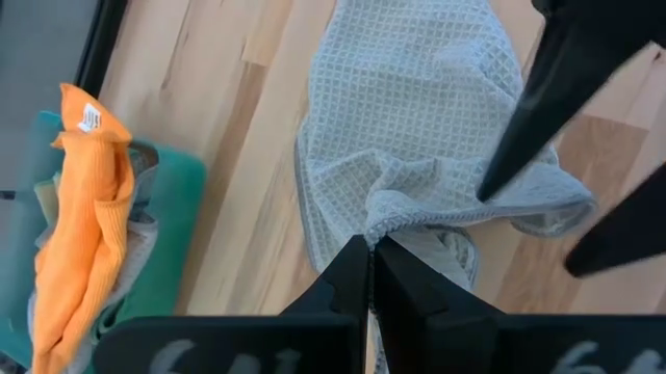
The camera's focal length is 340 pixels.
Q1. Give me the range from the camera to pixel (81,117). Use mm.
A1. about 313 millimeters

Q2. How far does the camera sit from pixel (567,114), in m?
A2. about 0.11 meters

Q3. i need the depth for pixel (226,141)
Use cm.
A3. about 35 centimeters

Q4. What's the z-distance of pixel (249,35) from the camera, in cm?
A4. about 35 centimeters

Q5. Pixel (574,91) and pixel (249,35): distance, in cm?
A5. about 32 centimeters

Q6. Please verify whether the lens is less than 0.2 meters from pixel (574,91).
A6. yes

